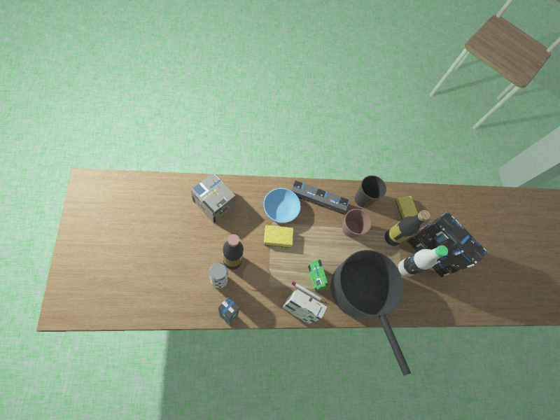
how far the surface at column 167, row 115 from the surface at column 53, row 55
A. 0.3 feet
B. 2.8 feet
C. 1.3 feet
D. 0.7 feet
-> B
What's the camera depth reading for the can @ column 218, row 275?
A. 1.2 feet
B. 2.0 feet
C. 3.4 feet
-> C
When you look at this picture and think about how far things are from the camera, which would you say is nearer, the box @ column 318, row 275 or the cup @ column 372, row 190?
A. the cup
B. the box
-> B
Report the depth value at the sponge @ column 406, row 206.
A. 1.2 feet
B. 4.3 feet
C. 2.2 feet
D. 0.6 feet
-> B
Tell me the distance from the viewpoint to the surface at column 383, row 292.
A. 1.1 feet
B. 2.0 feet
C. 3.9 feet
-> C
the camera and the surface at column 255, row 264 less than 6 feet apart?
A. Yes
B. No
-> A
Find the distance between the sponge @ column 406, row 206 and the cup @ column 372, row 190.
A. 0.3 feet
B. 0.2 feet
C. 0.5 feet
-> C
